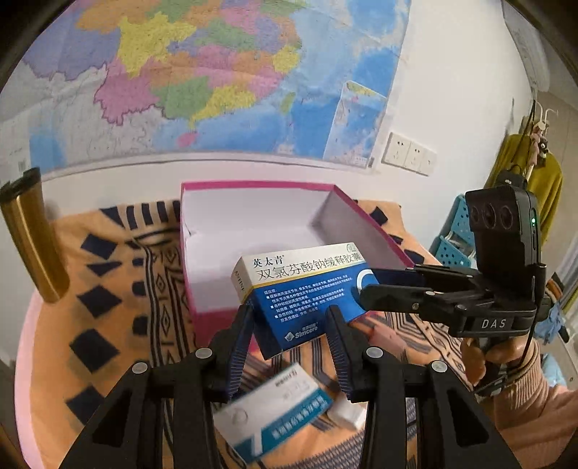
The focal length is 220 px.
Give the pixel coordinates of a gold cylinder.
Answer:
(33, 235)

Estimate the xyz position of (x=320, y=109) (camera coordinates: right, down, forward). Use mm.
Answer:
(58, -275, 360)

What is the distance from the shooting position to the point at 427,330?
1.040ft

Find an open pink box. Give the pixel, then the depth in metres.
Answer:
(202,318), 0.161 metres

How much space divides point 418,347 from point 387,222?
1.207ft

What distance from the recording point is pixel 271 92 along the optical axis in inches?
12.20

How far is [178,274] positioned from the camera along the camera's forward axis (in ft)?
1.009

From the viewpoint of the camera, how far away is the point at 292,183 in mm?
384

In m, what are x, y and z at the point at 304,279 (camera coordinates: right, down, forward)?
(0.009, 0.016, 0.136)

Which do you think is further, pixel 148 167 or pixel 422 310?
pixel 148 167

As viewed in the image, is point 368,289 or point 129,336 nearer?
point 368,289

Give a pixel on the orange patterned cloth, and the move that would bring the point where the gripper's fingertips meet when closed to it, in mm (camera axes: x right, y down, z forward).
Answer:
[108, 325], offset (-234, 58, 76)

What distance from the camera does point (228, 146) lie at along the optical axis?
34.6 centimetres

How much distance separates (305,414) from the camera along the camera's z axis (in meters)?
0.180

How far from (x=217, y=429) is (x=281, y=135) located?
44.2cm

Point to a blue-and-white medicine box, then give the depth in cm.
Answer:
[303, 285], 13.4 cm

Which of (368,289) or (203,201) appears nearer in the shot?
(368,289)

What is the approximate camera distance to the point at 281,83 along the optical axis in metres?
0.304

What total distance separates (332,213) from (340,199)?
0.035 metres

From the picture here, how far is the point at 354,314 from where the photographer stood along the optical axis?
13.7cm

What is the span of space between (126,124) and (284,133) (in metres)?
0.284
